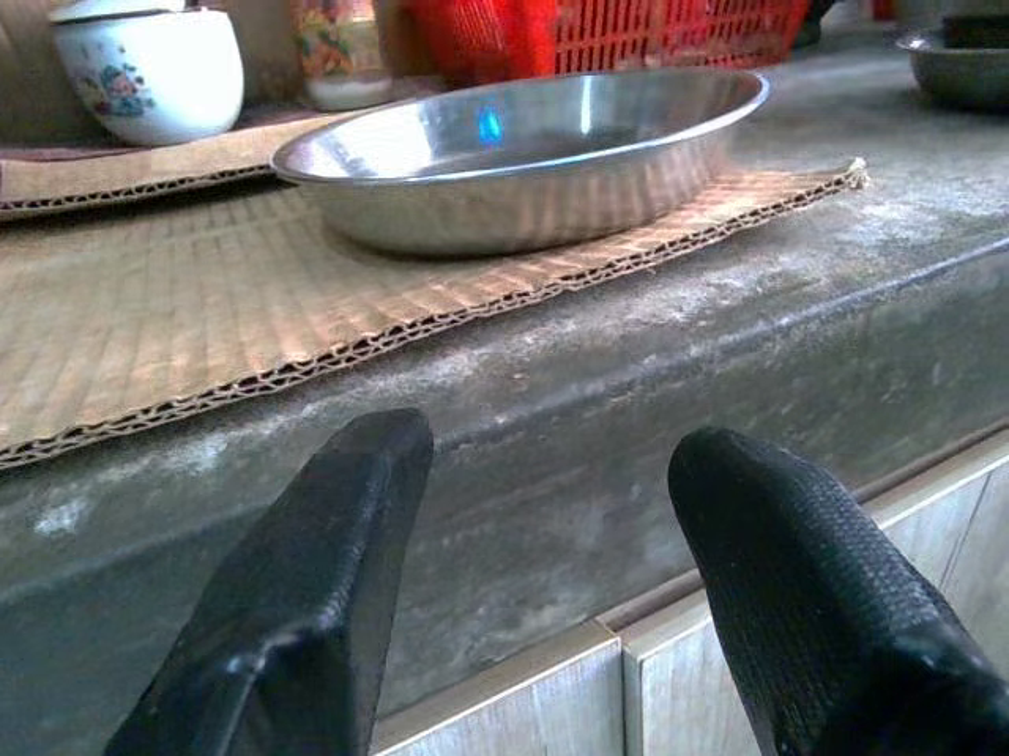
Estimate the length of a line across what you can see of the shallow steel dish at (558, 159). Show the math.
Real span ~ 12.5 cm
Endpoints: (313, 197), (732, 133)
Span in pixels = sqrt((732 - 313)**2 + (197 - 133)**2) = 424 px
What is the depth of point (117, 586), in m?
0.11
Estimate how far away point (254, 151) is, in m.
0.35
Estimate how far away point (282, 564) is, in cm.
6.2
